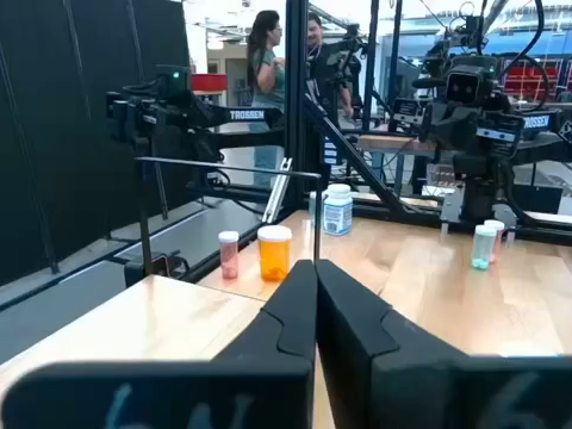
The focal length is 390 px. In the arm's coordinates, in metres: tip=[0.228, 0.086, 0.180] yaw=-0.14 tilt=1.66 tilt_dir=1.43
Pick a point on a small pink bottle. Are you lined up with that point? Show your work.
Small pink bottle: pixel (228, 237)
Spot straight below the gripper: below the image
Error right in the image ≈ -0.088 m
Error up in the image ≈ 0.396 m
Image right, in the arm's axes = (cos(yaw), sin(yaw)) = (cos(-0.14), sin(-0.14)) = (0.990, -0.140)
Image up, in the arm's axes = (-sin(yaw), cos(yaw)) = (0.140, 0.990)
Move = error right × image right + error up × image up = -0.088 × (0.990, -0.140) + 0.396 × (0.140, 0.990) = (-0.032, 0.404) m
New position = tip + move = (0.228, 0.086) + (-0.032, 0.404) = (0.196, 0.490) m
Length of the move = √((-0.032)² + 0.404²) = 0.405 m
Lined up (within 0.02 m)? 0.405 ≥ 0.02, so no
